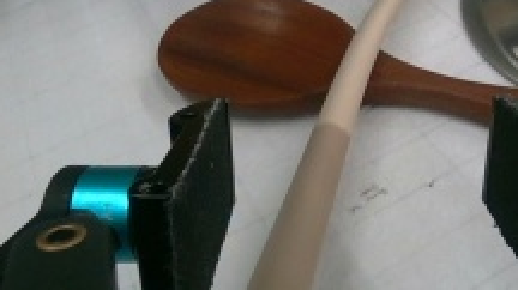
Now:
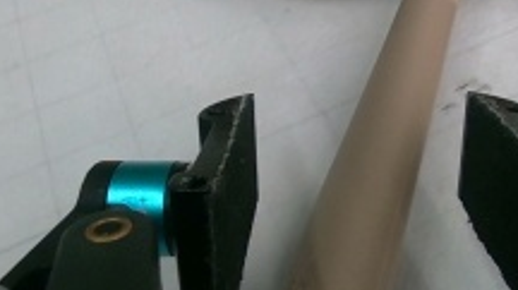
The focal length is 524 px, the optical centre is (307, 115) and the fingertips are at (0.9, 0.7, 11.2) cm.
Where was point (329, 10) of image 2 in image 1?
[268, 137]
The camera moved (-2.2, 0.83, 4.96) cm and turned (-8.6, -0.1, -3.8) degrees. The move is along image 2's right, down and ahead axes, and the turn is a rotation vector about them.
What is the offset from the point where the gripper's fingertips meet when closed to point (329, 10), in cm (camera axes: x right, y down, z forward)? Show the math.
Match in image 1: (268, 137)
Lens distortion: small
Corrected for the turn = (268, 137) rotated by (8.6, 0.1, 3.8) degrees = (270, 56)
Disparity in x = 270 - 329 = -59 px
Pixels from centre = 270 - 307 = -37 px
Depth = (focal length × move right - pixels from centre × move ahead) / disparity = (524 × (-2.2) - (-37) × 4.96) / (-59) = (-1152.8 - (-183.52)) / (-59) = -969.28 / (-59) = 16.4 cm
Right of the camera = (x - centre x) × depth / focal length = (329 - 307) × 16.4 / 524 = 0.7 cm
Down from the camera = (y - centre y) × depth / focal length = (10 - 115) × 16.4 / 524 = -3.3 cm
From the fingertips = (right, down, depth) - fingertips = (0.7, -3.3, 16.4) - (0.9, 0.7, 11.2) = (-0.2, -4.0, 5.2) cm
Is that point where the fingertips would close? no
